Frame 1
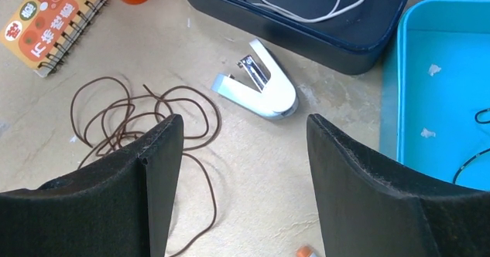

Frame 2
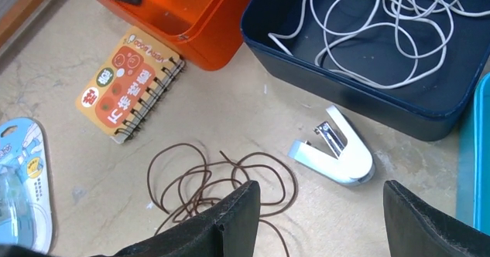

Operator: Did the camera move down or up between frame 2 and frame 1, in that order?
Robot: down
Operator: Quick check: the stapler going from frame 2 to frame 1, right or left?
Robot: left
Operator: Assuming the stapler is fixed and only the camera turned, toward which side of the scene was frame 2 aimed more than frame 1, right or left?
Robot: left
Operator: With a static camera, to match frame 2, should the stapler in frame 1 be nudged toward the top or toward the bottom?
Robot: toward the bottom
